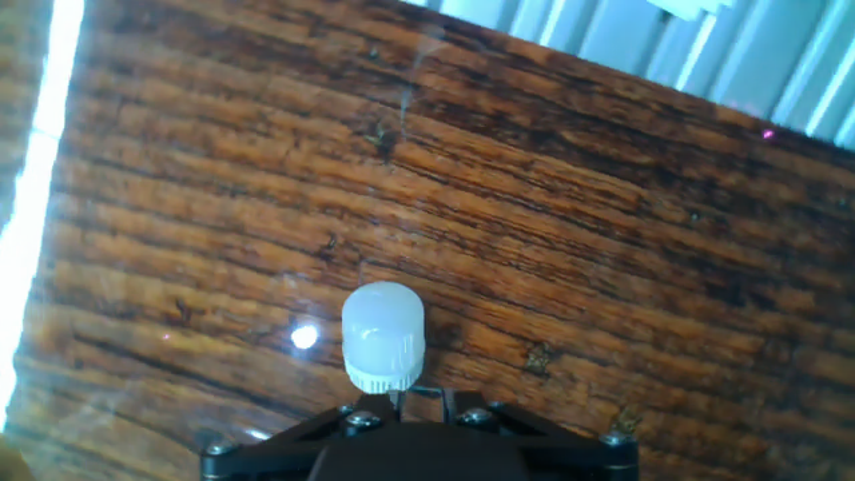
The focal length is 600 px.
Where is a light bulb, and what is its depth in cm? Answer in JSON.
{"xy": [384, 309], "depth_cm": 34.2}
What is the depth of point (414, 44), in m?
0.336
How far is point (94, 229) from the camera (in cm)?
37.7
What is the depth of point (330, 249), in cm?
37.7
